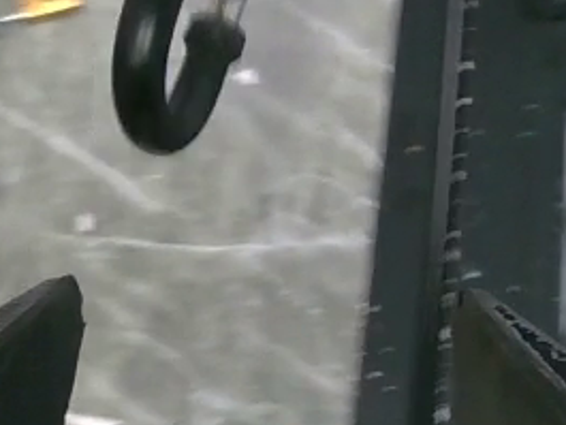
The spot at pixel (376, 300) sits 0.400 metres from the camera.
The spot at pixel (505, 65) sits 0.444 metres from the camera.
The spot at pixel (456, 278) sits 0.407 metres from the camera.
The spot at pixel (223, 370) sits 0.374 metres from the camera.
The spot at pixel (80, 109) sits 0.390 metres from the camera.
